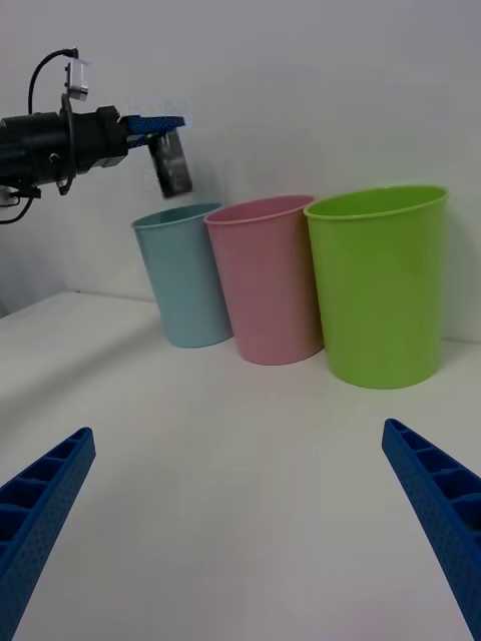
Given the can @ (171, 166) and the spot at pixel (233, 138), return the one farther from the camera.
the spot at pixel (233, 138)
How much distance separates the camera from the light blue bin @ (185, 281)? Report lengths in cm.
60.3 centimetres
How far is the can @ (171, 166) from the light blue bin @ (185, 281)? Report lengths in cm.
17.7 centimetres
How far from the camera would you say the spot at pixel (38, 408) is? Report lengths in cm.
57.1 centimetres
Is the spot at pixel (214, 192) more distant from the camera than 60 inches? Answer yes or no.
no
